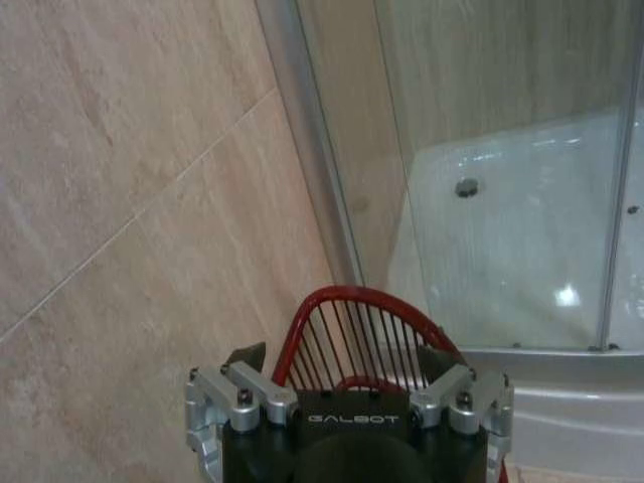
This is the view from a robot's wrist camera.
- depth at pixel (587, 97) (cm): 37.0
- line length pixel (408, 32) to pixel (232, 154) (cm): 25.8
- pixel (408, 32) camera distance (cm): 42.8
- depth of pixel (536, 293) (cm): 49.2
- pixel (146, 414)-pixel (360, 411) closer to camera: pixel (360, 411)
- pixel (232, 154) depth (from camera) (cm): 36.0
